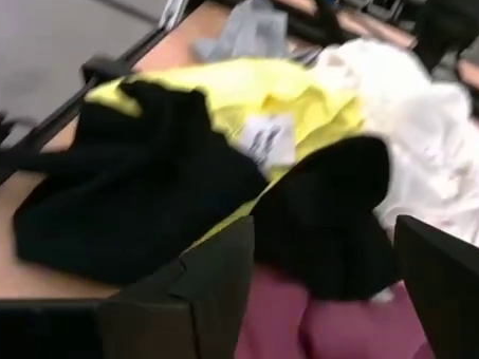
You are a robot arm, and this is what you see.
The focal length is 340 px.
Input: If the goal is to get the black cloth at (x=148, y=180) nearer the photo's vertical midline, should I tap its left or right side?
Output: Left.
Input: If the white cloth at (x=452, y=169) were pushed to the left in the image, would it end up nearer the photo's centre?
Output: Yes.
